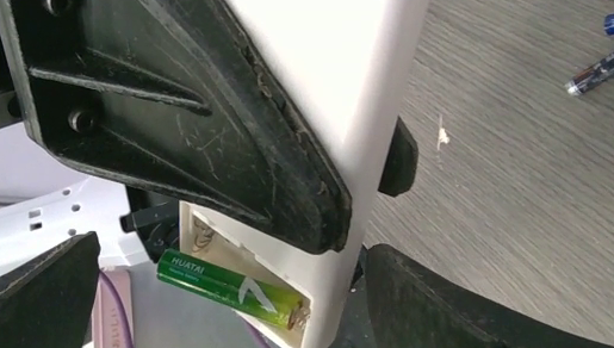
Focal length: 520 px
Depth estimate for the desk at [543, 168], please.
A: 3.2 in
B: 22.9 in
C: 6.2 in
D: 11.9 in
D
Depth estimate for the spot at pixel [111, 167], please.
A: 8.3 in
B: 4.7 in
B
Depth estimate for the spot at pixel [601, 227], please.
A: 3.6 in
B: 6.3 in
C: 10.9 in
D: 19.0 in
C
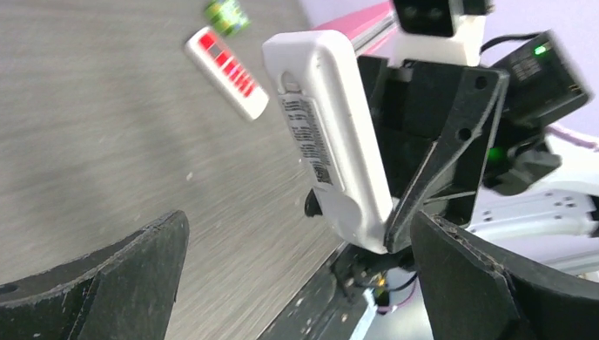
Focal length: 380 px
Depth estimate for the spot at pixel [243, 258], please.
A: 17.1 in
B: 30.6 in
A
Depth estimate for the spot at pixel [267, 92], please.
A: 53.1 in
B: 35.5 in
C: 23.7 in
C
Depth estimate for the spot at pixel [428, 272], please.
A: 2.6 in
B: 5.0 in
B
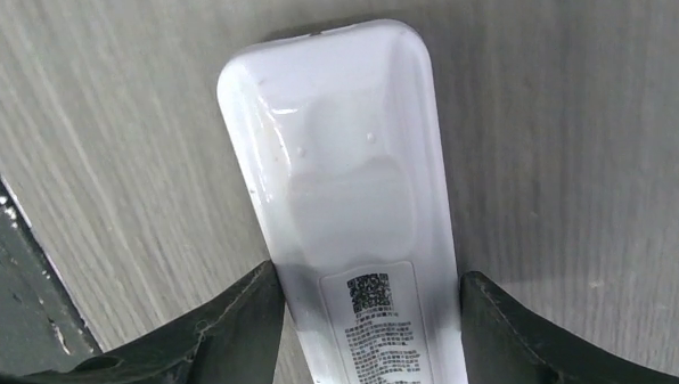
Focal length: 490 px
Depth estimate for the spot at pixel [201, 274], please.
A: 28.3 in
B: 6.4 in
C: 17.3 in
D: 10.6 in
B
Depth estimate for the remote at [342, 138], please.
A: 4.5 in
B: 2.1 in
A
Depth estimate for the spot at pixel [140, 52], please.
A: 10.8 in
B: 22.1 in
C: 5.2 in
D: 45.4 in
C
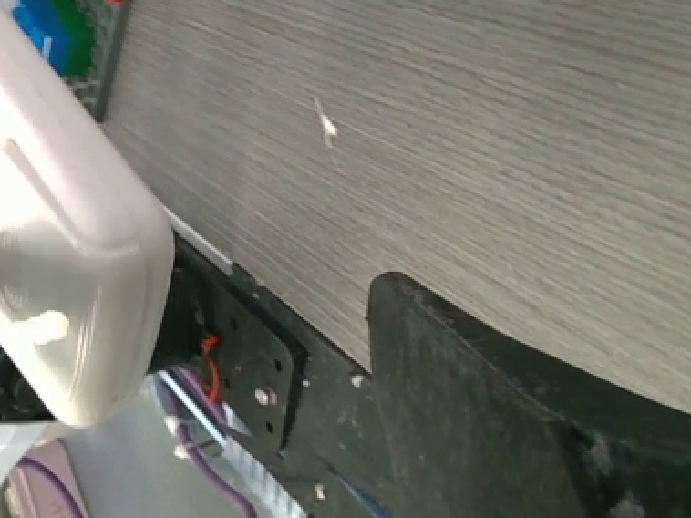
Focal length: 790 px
Depth estimate for the spot at pixel [104, 26], please.
A: 18.6 in
B: 4.8 in
C: 9.4 in
D: 2.4 in
A
Depth estimate for the spot at pixel [2, 245], please.
A: 9.1 in
B: 5.4 in
B
Depth estimate for the spot at pixel [99, 168], please.
A: 15.1 in
B: 8.5 in
C: 4.8 in
D: 2.7 in
C
